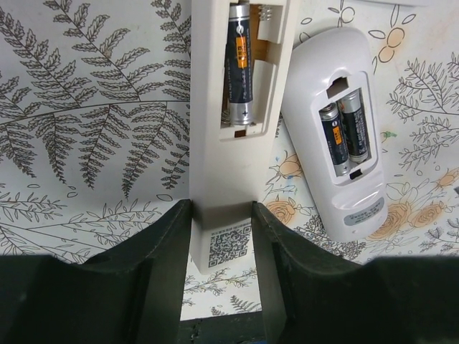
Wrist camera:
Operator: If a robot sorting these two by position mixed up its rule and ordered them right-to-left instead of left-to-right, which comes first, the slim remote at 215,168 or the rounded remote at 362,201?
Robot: the rounded remote
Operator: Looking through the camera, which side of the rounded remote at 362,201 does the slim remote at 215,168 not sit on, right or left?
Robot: right
